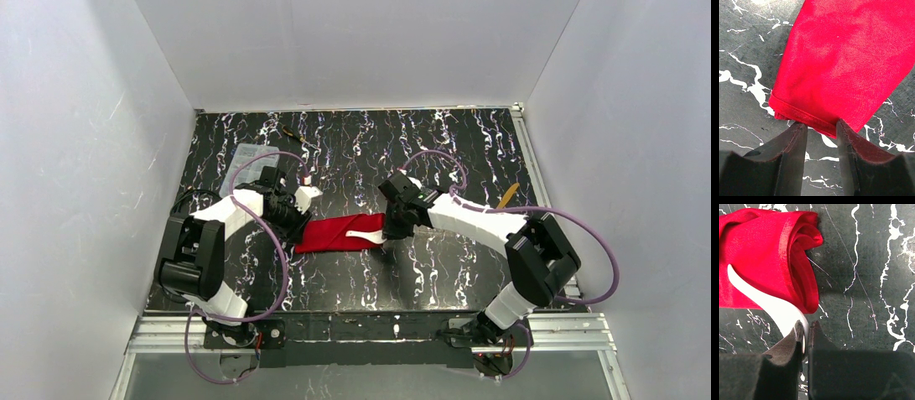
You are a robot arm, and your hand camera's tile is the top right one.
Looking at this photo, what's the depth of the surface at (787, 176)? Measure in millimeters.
68 mm from the camera.
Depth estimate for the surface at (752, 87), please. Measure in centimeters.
Looks like 13 cm.
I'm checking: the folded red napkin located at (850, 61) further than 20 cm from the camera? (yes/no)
No.
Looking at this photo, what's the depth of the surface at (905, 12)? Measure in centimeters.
Roughly 12 cm from the viewpoint.
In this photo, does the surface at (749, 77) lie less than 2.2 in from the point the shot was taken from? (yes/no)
No.
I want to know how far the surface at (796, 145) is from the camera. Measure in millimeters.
Close to 91 mm.
